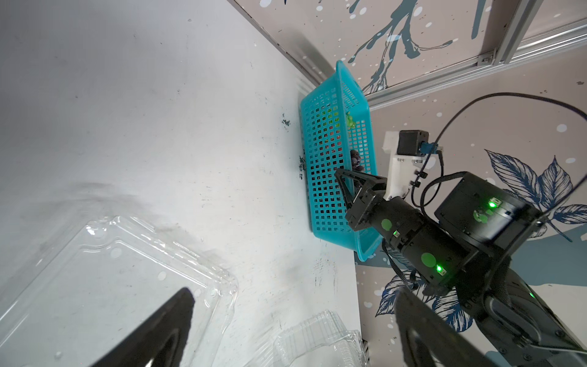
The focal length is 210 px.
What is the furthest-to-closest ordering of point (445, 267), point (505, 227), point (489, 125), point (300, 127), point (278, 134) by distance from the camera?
point (489, 125) > point (300, 127) > point (278, 134) > point (445, 267) > point (505, 227)

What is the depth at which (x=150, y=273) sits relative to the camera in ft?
0.626

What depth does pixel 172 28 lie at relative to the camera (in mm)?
237

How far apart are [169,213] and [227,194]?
0.245 feet

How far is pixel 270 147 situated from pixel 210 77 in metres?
0.135

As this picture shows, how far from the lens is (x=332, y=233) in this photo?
39.7 cm

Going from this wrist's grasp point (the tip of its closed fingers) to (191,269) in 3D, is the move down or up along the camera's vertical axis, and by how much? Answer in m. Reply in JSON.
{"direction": "down", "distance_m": 0.040}

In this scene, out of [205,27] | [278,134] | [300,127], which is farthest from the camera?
[300,127]

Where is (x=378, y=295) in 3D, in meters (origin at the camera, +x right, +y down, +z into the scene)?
(0.269, 0.342, 0.646)

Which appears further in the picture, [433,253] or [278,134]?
[278,134]

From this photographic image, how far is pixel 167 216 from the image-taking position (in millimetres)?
209

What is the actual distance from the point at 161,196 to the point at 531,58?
2.675 ft

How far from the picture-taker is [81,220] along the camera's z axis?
158mm

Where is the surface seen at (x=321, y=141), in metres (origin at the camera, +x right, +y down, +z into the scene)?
(0.059, -0.072, 0.423)

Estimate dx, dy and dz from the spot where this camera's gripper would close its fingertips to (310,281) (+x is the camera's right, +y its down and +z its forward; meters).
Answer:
(0.036, 0.142, 0.322)

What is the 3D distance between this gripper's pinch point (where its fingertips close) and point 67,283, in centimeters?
17.1

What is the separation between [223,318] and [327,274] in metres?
0.295

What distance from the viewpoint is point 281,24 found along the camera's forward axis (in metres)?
0.418

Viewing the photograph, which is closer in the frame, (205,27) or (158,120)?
(158,120)

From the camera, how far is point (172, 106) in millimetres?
227

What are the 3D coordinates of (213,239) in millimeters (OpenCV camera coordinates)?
(-95, 67, 249)

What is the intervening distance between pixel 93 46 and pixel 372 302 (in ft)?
2.611

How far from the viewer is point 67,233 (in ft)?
0.494

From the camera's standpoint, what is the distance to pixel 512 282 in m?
0.216

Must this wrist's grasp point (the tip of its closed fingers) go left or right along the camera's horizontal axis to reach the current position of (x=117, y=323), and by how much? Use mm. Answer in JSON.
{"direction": "left", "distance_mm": 142}

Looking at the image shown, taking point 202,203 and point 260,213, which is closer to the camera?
point 202,203

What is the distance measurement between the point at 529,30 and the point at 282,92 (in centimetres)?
57.5
